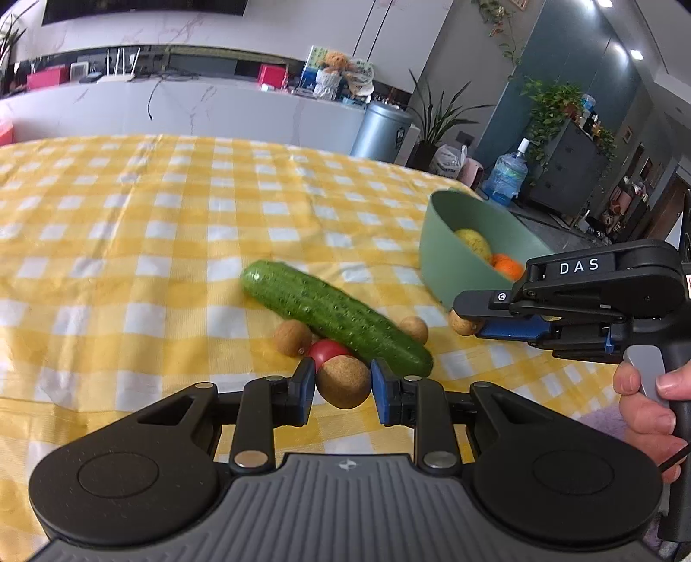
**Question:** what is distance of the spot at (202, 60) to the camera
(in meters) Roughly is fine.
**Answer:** 1.33

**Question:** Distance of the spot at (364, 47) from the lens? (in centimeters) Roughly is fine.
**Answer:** 151

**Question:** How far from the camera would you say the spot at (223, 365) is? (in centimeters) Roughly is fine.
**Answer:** 19

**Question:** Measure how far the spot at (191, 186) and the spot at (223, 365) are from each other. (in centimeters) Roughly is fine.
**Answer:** 24

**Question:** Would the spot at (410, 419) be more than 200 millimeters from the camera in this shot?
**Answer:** no

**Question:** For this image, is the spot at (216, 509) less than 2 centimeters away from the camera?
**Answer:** no

